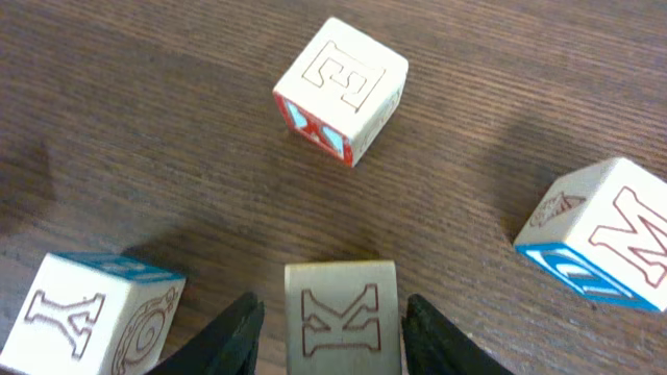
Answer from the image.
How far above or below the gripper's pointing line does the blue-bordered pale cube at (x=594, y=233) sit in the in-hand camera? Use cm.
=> up by 2.2
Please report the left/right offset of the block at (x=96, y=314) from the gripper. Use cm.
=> left by 6.4
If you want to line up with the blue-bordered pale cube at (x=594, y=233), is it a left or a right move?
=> right
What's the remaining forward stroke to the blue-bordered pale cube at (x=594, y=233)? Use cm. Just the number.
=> 0.6
